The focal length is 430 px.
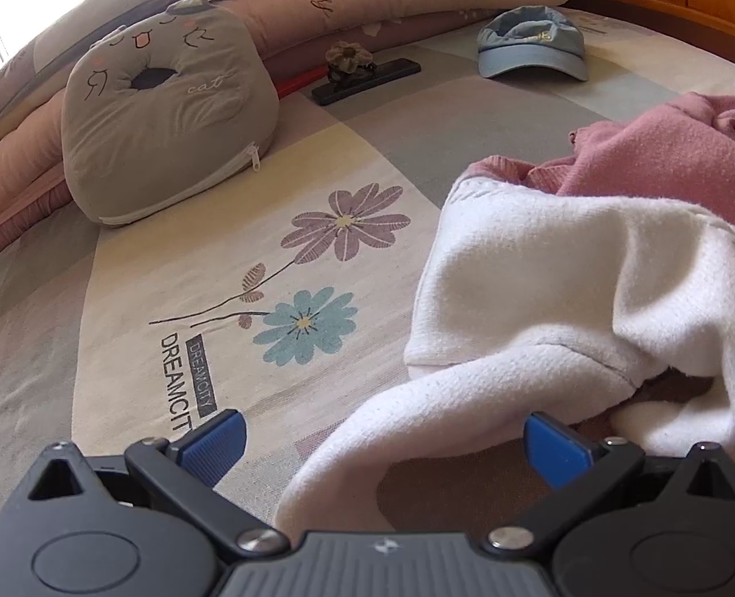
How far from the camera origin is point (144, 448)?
0.088 meters

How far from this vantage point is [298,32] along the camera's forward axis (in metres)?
0.609

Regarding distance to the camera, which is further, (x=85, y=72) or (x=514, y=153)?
(x=85, y=72)

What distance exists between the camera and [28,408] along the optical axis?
0.299m

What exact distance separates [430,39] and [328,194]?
52.9 centimetres

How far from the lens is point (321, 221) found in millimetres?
369

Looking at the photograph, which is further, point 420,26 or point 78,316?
point 420,26

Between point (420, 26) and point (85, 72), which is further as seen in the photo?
point (420, 26)

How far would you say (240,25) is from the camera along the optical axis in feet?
1.631

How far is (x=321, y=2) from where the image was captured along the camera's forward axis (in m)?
0.583

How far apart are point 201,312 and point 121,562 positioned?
29.5 cm

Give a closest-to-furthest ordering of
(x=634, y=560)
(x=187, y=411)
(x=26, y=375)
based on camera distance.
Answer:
(x=634, y=560)
(x=187, y=411)
(x=26, y=375)

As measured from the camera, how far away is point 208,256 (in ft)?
1.236

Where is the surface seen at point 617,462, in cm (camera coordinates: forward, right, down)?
(7.9, 5.6, 3.6)

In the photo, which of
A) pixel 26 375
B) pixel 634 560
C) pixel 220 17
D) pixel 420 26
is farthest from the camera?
pixel 420 26

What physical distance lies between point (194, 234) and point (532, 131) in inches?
14.27

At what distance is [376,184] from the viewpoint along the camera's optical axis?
0.388 metres

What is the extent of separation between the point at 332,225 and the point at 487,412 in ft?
0.860

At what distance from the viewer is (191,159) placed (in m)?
0.448

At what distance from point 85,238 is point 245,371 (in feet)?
1.314

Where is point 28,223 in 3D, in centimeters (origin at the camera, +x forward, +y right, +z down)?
(62.1, -65.2, -15.0)

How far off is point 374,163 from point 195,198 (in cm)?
21.4

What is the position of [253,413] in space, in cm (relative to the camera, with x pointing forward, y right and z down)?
(25.0, -7.0, 7.0)
